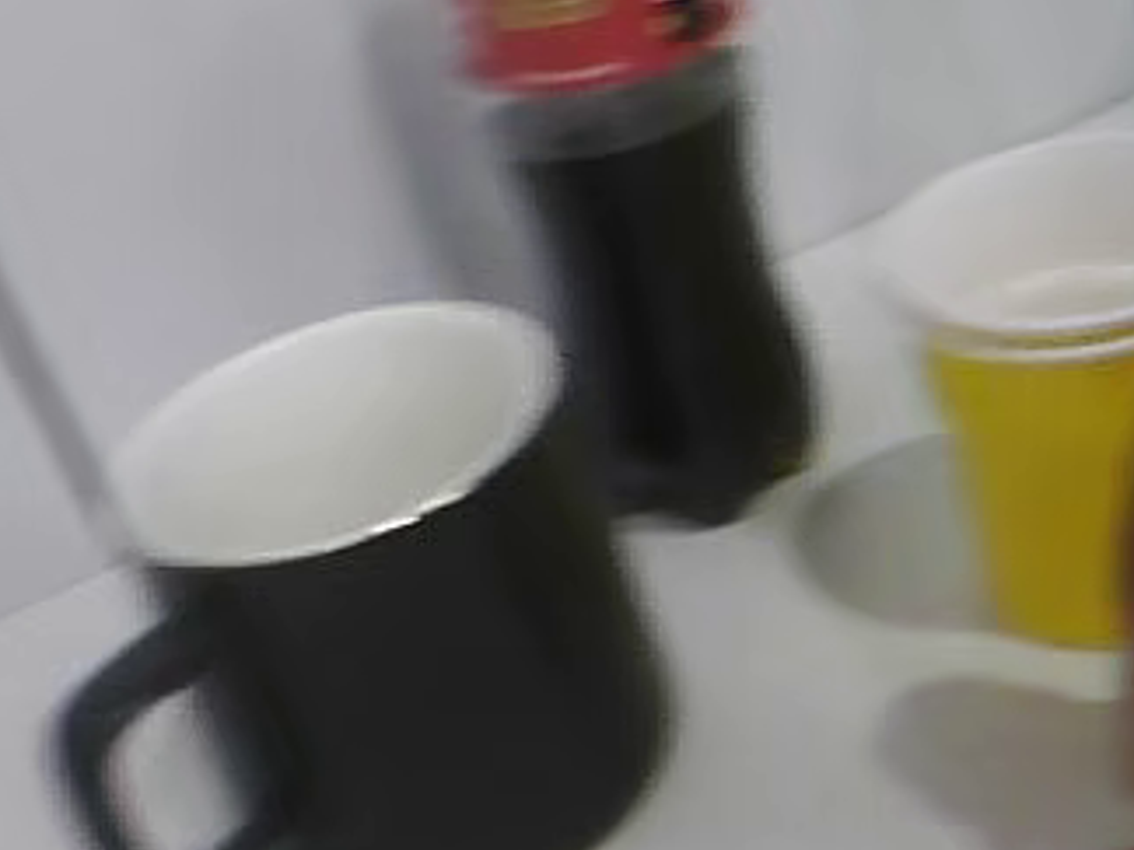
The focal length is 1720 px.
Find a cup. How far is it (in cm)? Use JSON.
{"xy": [404, 631], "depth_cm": 28.8}
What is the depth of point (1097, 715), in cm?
33.3
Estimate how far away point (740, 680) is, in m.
0.364
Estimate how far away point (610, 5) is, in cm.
33.3
